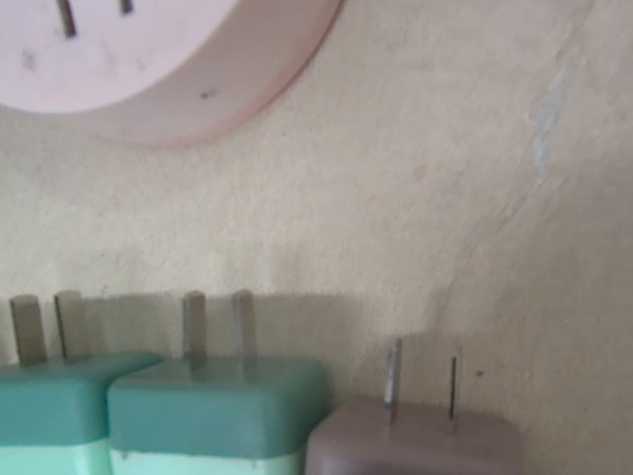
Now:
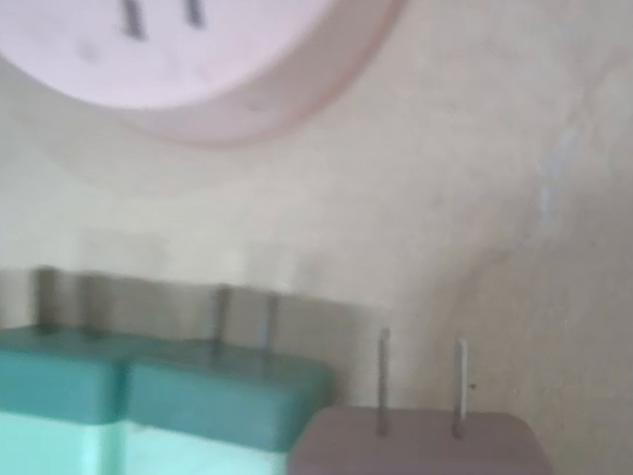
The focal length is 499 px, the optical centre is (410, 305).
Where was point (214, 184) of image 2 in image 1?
[188, 187]
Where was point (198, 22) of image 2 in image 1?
[130, 9]
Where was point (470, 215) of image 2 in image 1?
[457, 183]
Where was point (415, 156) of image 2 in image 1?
[390, 127]
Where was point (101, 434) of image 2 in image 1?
[91, 457]
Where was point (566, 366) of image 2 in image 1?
[583, 341]
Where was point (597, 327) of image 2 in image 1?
[615, 291]
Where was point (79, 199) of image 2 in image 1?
[62, 221]
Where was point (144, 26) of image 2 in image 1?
[79, 23]
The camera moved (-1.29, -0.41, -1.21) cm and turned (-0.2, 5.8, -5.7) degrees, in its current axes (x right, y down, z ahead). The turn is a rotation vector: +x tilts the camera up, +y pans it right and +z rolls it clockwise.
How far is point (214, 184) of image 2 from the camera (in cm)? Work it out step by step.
Same point in image 1: (188, 187)
Lens distortion: small, but non-square pixels can throw off triangulation
Depth ≈ 12.8 cm
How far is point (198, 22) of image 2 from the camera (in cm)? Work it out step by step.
Same point in image 1: (130, 9)
Lens distortion: small, but non-square pixels can throw off triangulation
Depth ≈ 9.6 cm
